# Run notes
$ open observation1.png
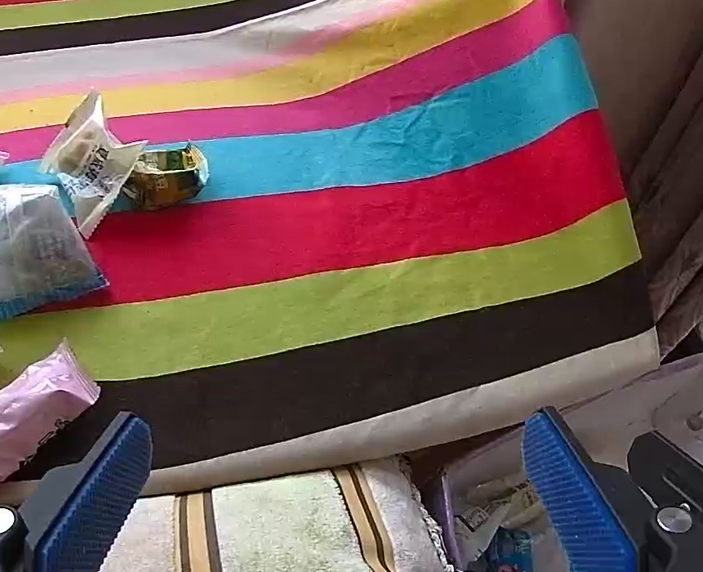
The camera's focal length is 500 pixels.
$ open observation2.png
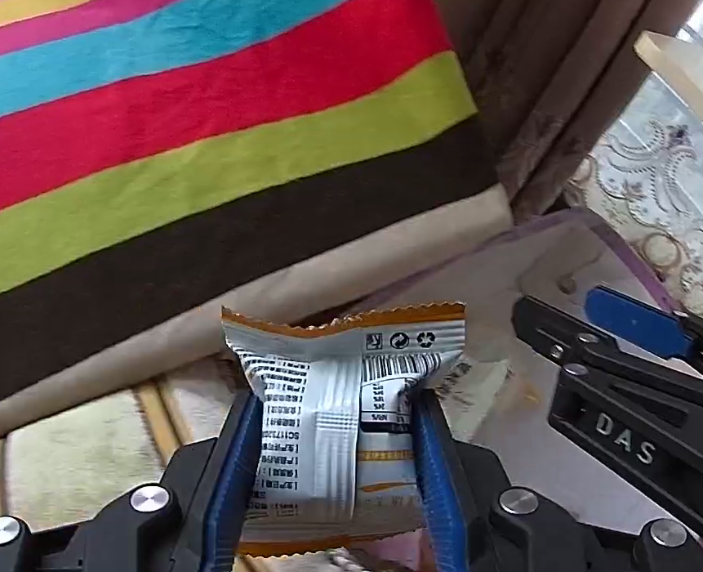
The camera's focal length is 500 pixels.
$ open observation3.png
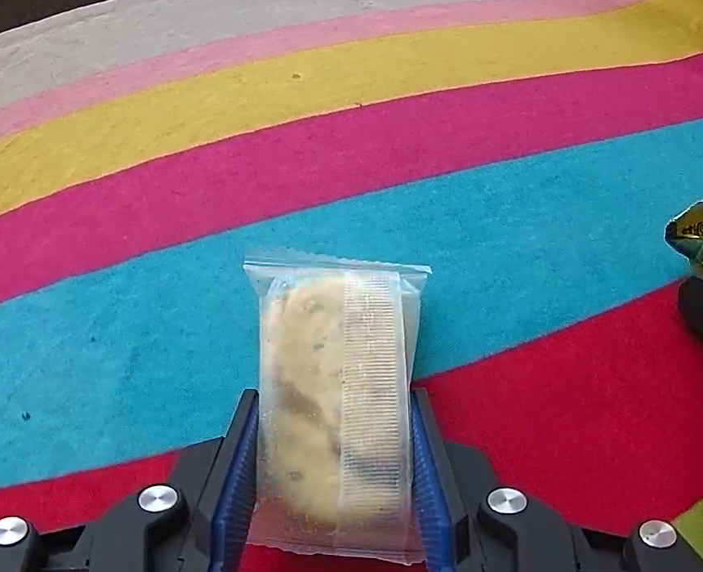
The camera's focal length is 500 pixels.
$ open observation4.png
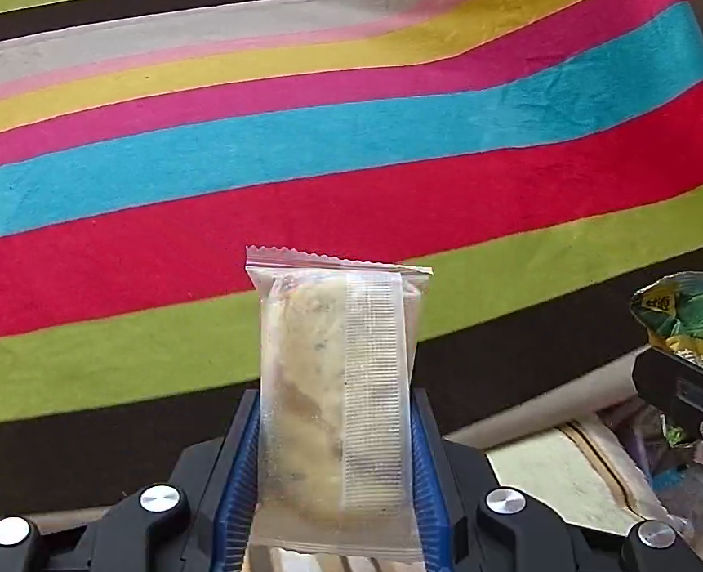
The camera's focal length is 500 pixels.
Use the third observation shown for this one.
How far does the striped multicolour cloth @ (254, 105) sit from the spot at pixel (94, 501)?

approximately 0.153 meters

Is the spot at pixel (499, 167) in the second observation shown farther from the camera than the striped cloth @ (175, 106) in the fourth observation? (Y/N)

Y

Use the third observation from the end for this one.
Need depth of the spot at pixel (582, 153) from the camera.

approximately 0.780 meters

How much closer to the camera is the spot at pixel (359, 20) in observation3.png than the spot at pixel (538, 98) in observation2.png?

0.548 meters

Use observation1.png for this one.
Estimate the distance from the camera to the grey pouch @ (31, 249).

approximately 0.208 meters

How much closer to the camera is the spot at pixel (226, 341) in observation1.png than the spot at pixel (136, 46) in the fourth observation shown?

0.112 meters

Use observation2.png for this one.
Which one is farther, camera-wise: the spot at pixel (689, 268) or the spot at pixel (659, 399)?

the spot at pixel (689, 268)

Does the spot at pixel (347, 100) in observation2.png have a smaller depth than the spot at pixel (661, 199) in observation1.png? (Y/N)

Y

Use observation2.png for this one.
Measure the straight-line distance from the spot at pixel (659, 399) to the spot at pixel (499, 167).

approximately 0.798 meters

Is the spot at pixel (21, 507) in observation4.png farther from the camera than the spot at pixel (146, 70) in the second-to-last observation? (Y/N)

N

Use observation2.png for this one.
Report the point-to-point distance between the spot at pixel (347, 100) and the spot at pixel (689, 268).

approximately 1.049 meters

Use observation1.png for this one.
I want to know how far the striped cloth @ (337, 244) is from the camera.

approximately 0.291 meters

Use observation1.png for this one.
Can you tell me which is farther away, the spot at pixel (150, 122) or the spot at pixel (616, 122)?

the spot at pixel (616, 122)

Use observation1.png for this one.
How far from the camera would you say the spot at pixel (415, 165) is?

approximately 0.351 meters

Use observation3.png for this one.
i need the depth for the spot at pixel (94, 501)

approximately 0.117 meters

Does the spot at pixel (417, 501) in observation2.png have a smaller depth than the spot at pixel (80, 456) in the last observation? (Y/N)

Y

